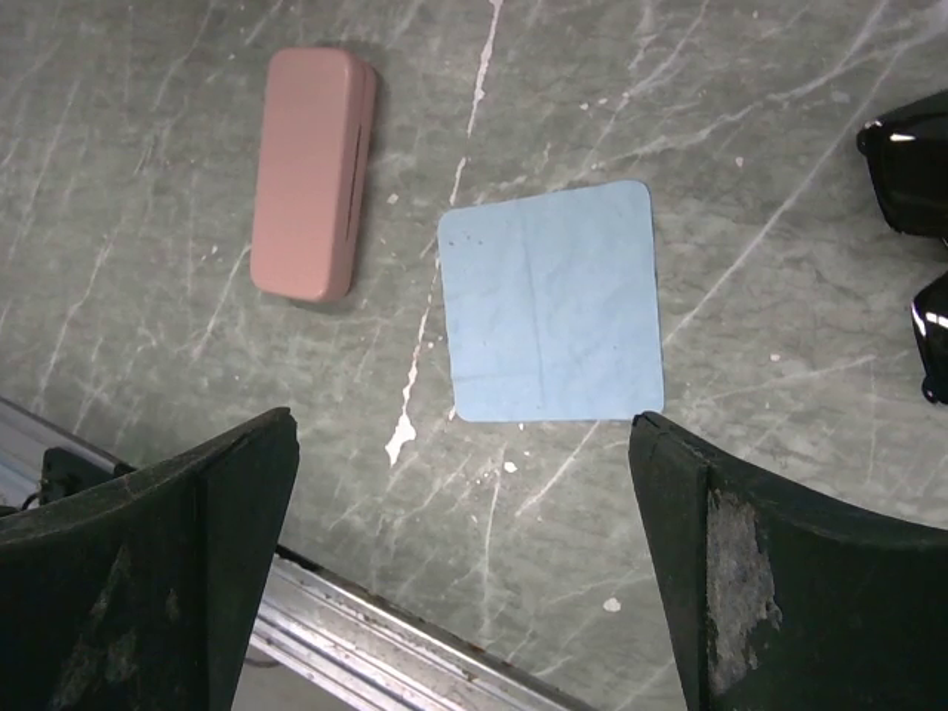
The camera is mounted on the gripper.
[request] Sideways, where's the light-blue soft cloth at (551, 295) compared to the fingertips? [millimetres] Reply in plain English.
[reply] About 44 mm to the right, I think.
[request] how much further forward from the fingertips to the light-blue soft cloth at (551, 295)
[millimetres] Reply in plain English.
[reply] 173 mm.
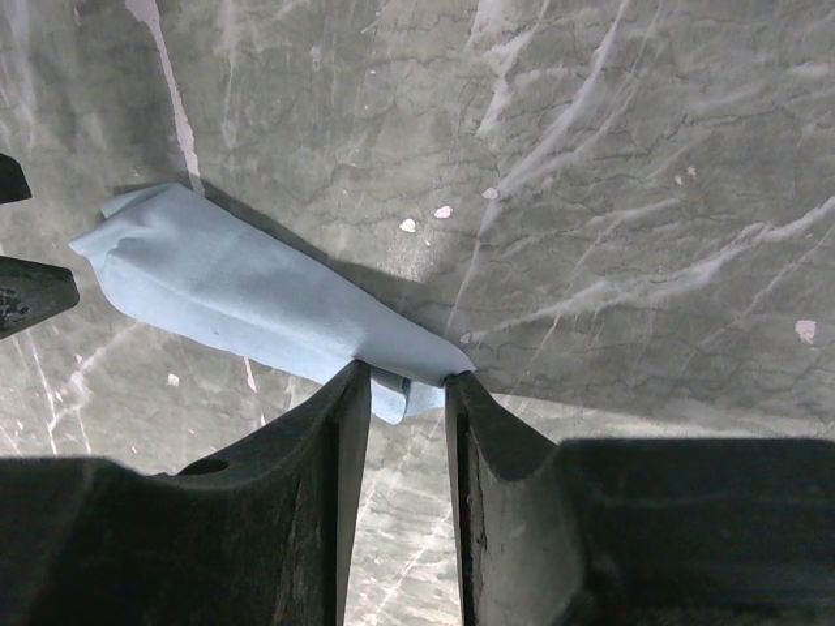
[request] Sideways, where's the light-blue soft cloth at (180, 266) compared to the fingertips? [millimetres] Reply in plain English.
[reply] About 73 mm to the left, I think.
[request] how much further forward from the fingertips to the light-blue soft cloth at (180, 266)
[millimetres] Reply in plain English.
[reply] 28 mm.
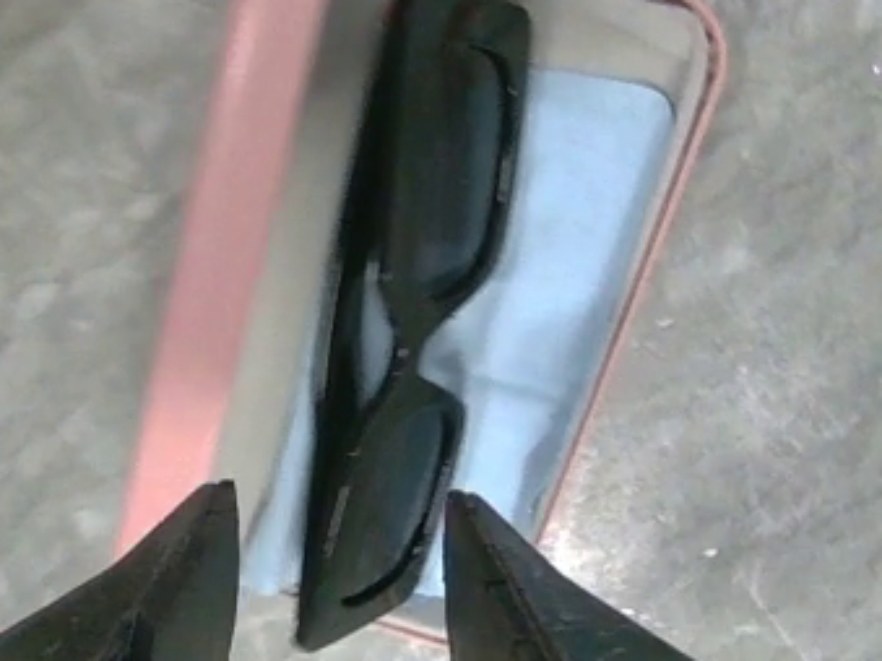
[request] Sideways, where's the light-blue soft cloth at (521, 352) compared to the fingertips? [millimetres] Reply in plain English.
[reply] About 40 mm to the right, I think.
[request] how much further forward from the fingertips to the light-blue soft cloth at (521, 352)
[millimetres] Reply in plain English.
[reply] 84 mm.
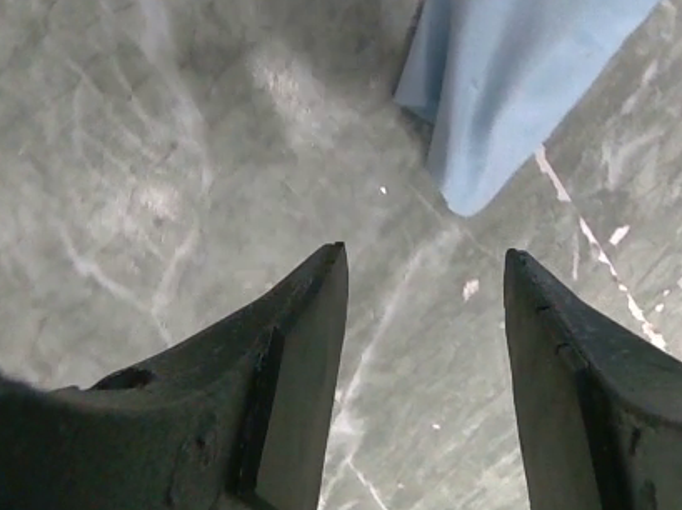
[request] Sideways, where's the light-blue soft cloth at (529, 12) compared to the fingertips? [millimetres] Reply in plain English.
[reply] About 21 mm to the right, I think.
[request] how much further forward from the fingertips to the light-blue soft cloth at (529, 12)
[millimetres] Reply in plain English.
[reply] 47 mm.
